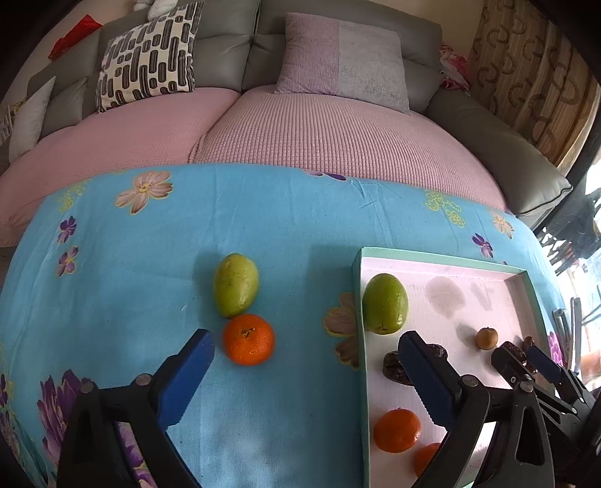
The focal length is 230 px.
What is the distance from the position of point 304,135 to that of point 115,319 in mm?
381

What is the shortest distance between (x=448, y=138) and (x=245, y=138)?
0.559 m

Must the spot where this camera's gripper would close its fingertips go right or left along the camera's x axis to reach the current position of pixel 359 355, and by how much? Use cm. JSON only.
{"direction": "right", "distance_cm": 4.4}

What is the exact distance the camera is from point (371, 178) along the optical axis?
34.9cm

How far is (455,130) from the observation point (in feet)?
1.835

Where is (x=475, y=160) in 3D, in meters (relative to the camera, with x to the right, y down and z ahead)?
(0.469, -0.288, 0.457)

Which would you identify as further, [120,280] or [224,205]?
[224,205]

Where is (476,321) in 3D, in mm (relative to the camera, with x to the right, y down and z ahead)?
(196, 64, 203)

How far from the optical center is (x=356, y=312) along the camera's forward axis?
18.8cm

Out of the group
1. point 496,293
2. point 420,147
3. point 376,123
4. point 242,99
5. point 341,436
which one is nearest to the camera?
point 341,436

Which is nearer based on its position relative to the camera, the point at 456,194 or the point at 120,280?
the point at 120,280

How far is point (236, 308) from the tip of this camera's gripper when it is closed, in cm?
6.1

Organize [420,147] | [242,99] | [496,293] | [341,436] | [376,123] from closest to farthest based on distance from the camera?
1. [341,436]
2. [496,293]
3. [420,147]
4. [376,123]
5. [242,99]

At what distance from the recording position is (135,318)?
15.8 centimetres

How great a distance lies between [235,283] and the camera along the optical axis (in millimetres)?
166

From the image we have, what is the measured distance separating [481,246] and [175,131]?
0.587 meters

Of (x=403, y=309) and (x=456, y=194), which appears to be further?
(x=456, y=194)

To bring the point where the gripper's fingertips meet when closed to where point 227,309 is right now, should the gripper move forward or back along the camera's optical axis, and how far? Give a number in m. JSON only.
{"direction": "forward", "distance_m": 0.033}

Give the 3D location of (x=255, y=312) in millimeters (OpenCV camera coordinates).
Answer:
(-40, 39, 184)

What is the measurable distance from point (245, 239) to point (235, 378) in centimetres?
12.8

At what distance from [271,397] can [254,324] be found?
57 millimetres

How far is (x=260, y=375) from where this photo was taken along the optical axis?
0.513ft

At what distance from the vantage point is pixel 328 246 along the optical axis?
0.230m

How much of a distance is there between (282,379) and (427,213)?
27.7 centimetres

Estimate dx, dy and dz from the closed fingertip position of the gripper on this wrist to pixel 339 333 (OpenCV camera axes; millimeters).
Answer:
(29, 22, 54)

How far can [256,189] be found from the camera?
25.8 centimetres

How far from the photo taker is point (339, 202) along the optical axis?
267 mm
